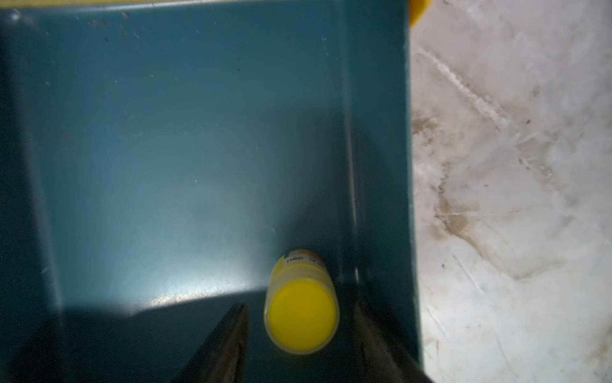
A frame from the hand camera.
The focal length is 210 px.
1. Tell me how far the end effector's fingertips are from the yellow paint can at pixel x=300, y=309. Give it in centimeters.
0.3
